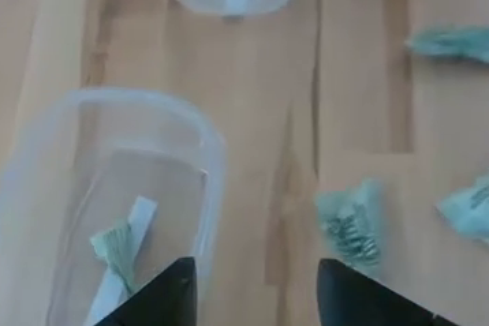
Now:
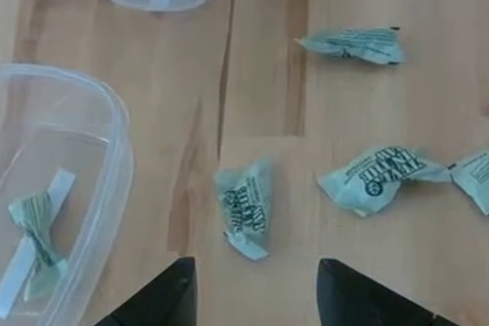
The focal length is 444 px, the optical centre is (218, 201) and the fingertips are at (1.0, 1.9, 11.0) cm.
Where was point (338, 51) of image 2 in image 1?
[450, 53]
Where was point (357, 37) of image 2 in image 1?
[473, 36]
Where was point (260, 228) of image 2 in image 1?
[373, 263]
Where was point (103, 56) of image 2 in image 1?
[178, 70]
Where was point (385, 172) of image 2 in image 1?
out of view
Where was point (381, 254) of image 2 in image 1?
out of view
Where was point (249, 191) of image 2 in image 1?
[357, 221]
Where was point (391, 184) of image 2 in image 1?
out of view
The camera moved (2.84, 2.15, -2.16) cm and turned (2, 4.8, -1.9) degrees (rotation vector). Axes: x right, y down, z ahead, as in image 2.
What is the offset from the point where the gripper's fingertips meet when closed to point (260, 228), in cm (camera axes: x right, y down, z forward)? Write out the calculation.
In image 1: (373, 263)
Lens distortion: small
Without the rotation = (373, 263) rotated by (-2, -4.8, 1.9) degrees = (331, 282)
Parallax in x = 331 - 260 = 71 px
Pixels from centre = 331 - 218 = 113 px
Depth = (focal length * move right - pixels from centre * move ahead) / parallax = (444 * 2.84 - 113 * (-2.16)) / 71 = (1260.96 - (-244.08)) / 71 = 1505.04 / 71 = 21.2 cm
Right of the camera = (x - centre x) * depth / focal length = (260 - 218) * 21.2 / 444 = 2.0 cm
Down from the camera = (y - centre y) * depth / focal length = (228 - 201) * 21.2 / 444 = 1.3 cm
From the fingertips = (right, down, depth) - fingertips = (2.0, 1.3, 21.2) - (1.0, 1.9, 11.0) = (1.0, -0.6, 10.2) cm
Between the fingers? no
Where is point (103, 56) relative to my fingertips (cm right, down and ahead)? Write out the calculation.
In image 1: (178, 70)
Lens distortion: small
Without the rotation = (178, 70) rotated by (-2, -4.8, 1.9) degrees = (145, 84)
Parallax in x = 145 - 103 = 42 px
Pixels from centre = 145 - 218 = -73 px
Depth = (focal length * move right - pixels from centre * move ahead) / parallax = (444 * 2.84 - (-73) * (-2.16)) / 42 = (1260.96 - 157.68) / 42 = 1103.28 / 42 = 26.3 cm
Right of the camera = (x - centre x) * depth / focal length = (103 - 218) * 26.3 / 444 = -6.8 cm
Down from the camera = (y - centre y) * depth / focal length = (56 - 201) * 26.3 / 444 = -8.6 cm
From the fingertips = (right, down, depth) - fingertips = (-6.8, -8.6, 26.3) - (1.0, 1.9, 11.0) = (-7.8, -10.5, 15.3) cm
Between the fingers? no
